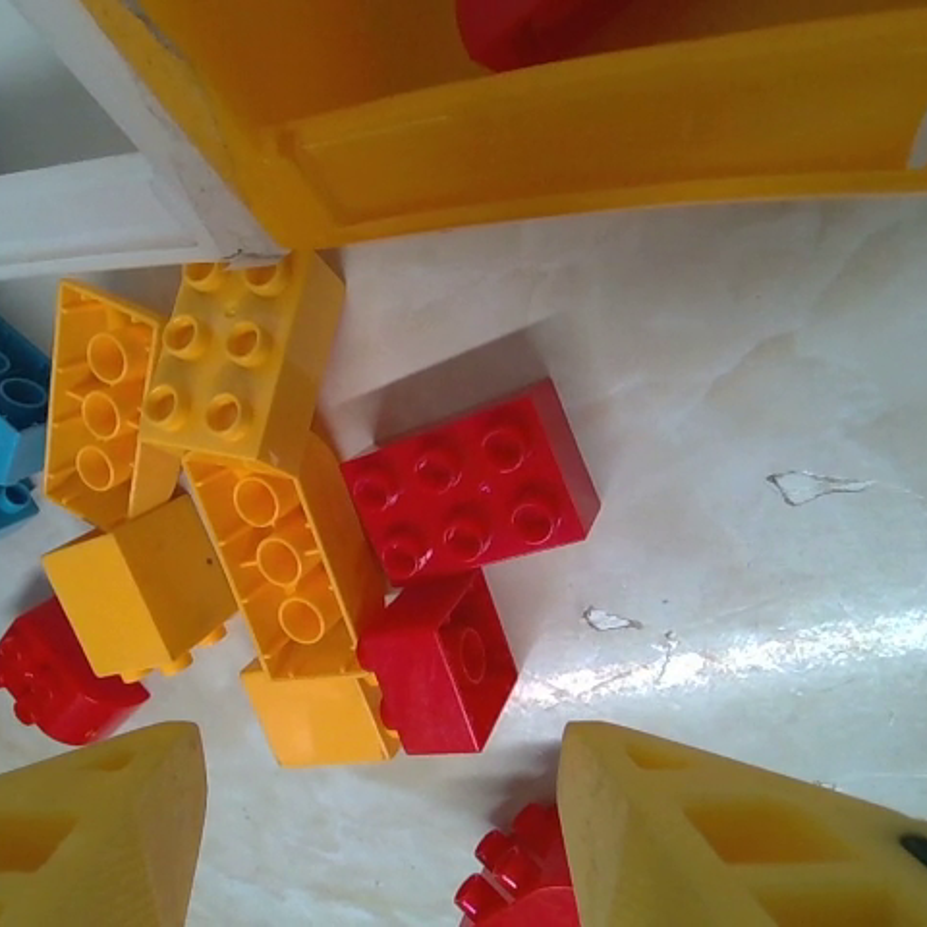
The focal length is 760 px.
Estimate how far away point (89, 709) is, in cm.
24.7
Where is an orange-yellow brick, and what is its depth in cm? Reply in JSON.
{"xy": [141, 589], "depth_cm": 19.7}
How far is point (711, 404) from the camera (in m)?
0.154
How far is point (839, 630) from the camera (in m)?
0.156
